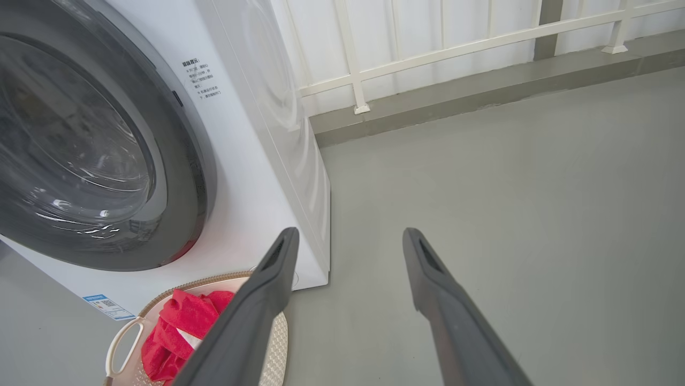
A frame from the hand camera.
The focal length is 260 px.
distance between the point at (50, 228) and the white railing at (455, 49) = 140.4 cm
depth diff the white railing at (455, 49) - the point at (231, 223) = 64.4 cm
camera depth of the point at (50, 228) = 44.1 cm
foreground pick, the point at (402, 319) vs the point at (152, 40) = the point at (152, 40)
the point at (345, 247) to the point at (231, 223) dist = 31.9 cm
